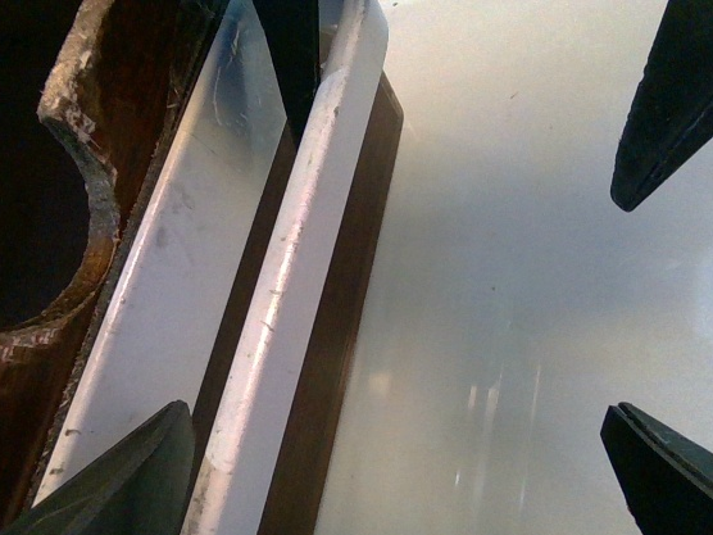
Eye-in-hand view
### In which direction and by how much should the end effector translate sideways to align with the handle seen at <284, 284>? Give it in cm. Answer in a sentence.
The lateral offset of the handle seen at <284, 284> from the gripper fingertips is 2.1 centimetres to the left.

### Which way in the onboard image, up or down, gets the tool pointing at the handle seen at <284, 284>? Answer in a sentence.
From the wrist cam's viewpoint, getting the tool on the handle seen at <284, 284> means going up.

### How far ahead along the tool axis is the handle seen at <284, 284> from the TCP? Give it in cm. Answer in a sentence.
Depth-wise, along the approach, the handle seen at <284, 284> lies in front of the fingers by 1.4 centimetres.

